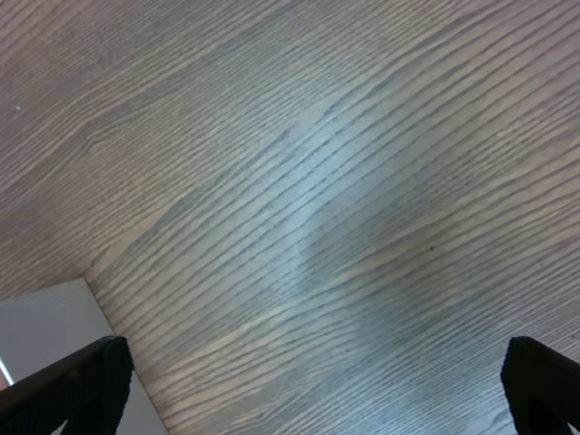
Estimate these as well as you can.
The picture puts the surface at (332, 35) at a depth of 12.3 inches.
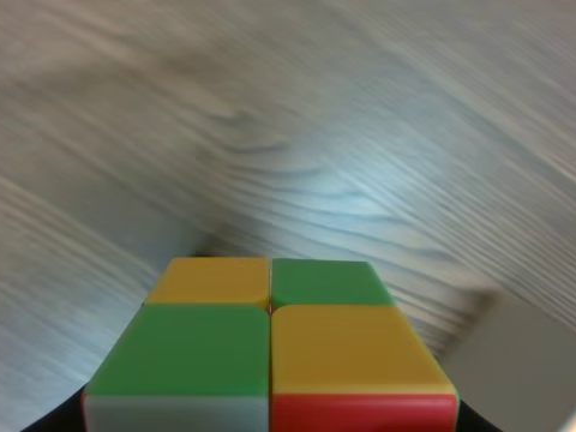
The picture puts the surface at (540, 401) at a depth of 8.3 inches.
